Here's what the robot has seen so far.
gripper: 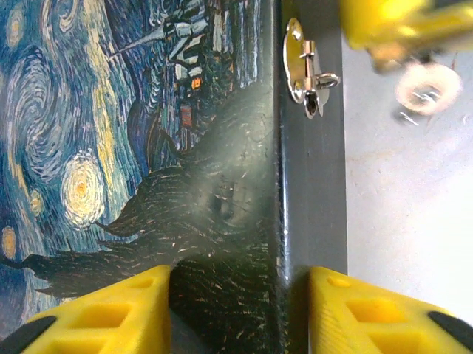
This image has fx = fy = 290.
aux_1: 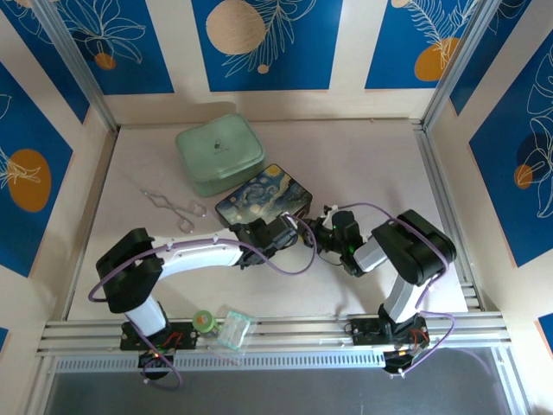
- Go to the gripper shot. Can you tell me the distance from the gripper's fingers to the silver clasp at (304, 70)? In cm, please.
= 7
